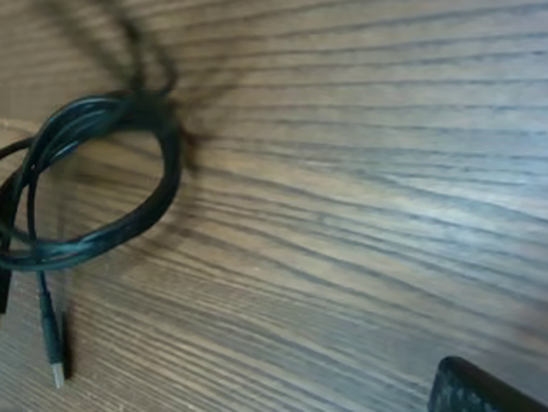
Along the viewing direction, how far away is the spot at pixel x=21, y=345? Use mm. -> Estimated at 308mm.
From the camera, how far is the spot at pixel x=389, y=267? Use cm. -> Its depth is about 22.1cm.
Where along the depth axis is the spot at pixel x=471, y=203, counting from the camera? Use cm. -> 20.9cm or so.
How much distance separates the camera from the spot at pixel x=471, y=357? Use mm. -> Roughly 209mm.
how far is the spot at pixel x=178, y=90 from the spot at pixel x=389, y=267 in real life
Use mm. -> Close to 125mm.
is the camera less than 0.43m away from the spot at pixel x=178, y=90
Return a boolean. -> True
